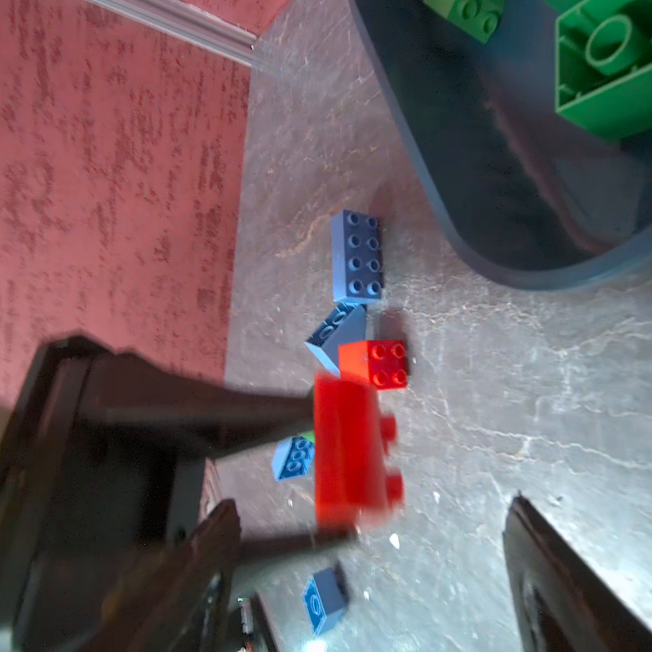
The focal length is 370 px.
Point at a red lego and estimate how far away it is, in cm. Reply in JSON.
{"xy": [371, 360], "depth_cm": 24.5}
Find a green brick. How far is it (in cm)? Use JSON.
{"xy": [634, 35], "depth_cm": 11.4}
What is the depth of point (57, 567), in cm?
9.6
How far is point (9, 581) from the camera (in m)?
0.09
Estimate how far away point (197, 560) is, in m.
0.07
